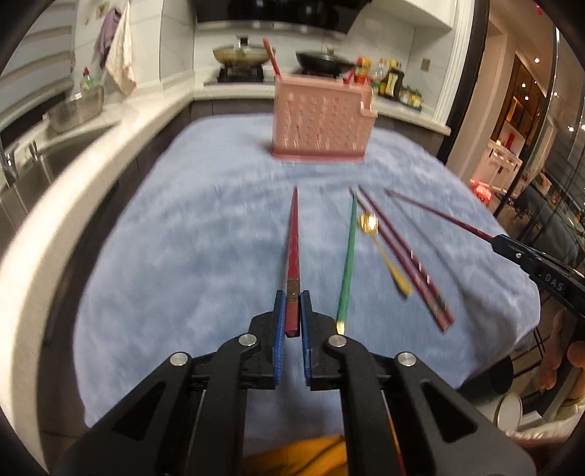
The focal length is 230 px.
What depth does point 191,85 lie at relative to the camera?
0.746m

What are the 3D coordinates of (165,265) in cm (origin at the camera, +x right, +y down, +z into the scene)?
(-12.3, 2.7, 19.4)

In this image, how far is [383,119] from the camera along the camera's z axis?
89.9 centimetres

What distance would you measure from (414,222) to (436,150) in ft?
3.680

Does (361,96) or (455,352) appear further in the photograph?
(361,96)

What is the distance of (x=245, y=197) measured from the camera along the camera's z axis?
0.280 m

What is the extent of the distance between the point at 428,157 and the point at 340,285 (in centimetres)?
54.1

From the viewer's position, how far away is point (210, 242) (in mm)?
221

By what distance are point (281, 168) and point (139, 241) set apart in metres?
0.237

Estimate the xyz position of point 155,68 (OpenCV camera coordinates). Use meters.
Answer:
(-0.535, -0.659, 0.563)

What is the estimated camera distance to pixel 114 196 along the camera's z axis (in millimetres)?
282

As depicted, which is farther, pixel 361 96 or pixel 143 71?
pixel 143 71

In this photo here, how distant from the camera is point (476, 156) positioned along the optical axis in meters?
1.776

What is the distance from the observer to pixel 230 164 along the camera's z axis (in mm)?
348

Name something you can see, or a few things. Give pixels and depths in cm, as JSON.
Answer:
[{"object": "gold spoon", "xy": [384, 253], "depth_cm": 24.3}, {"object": "green chopstick", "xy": [348, 256], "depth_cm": 23.3}, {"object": "worktop", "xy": [182, 234], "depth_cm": 22.2}, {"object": "pink perforated utensil basket", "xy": [321, 116], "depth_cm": 33.0}]

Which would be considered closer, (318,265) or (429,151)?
(318,265)

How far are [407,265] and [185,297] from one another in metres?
0.231

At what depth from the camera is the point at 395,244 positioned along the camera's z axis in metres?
0.257
